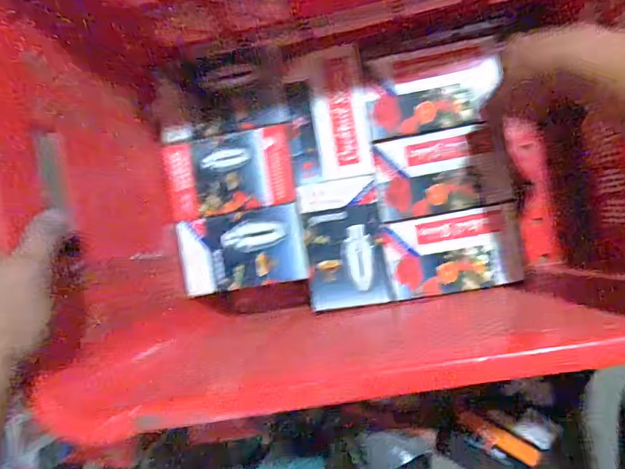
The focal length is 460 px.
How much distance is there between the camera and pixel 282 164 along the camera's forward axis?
51.1cm

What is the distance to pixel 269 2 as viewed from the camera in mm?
477

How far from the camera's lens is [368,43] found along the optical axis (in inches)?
19.00

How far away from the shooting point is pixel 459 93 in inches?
18.63

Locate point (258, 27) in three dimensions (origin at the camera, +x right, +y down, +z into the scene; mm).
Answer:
(-55, -213, 489)

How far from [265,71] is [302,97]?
0.048 m

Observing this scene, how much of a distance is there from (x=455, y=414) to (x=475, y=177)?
0.262 meters

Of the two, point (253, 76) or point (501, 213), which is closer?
point (501, 213)

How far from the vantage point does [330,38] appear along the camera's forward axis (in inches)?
19.20

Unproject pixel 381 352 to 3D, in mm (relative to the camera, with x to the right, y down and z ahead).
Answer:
(76, 131, 499)

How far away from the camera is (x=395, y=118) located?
1.603 feet

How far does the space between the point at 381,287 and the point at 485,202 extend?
142mm

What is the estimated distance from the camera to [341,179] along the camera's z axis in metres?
0.499

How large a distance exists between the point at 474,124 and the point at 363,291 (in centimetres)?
21.0

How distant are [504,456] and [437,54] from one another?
1.422 ft

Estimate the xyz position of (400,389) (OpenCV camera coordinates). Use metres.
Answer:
(0.097, 0.171, 0.493)

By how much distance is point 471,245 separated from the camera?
47.3cm

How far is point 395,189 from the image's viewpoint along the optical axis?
1.603ft

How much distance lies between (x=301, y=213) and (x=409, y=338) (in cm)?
18.1

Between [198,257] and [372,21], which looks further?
[198,257]
